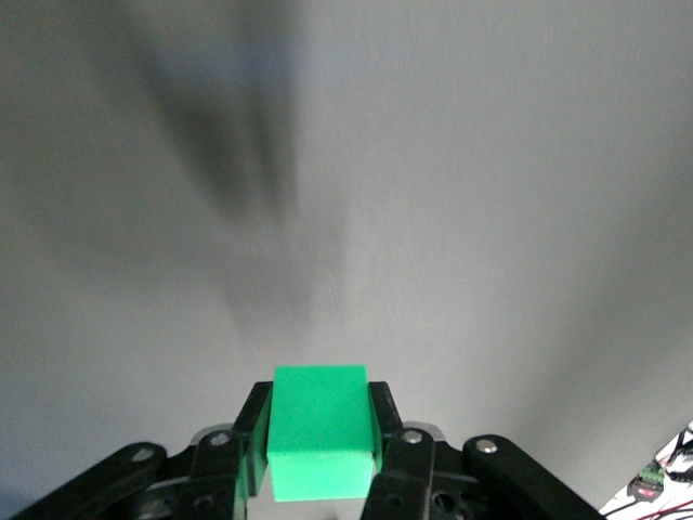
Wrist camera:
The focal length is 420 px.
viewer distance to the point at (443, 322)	26.4 centimetres
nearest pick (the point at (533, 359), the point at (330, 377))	the point at (330, 377)
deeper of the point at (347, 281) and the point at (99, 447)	the point at (99, 447)
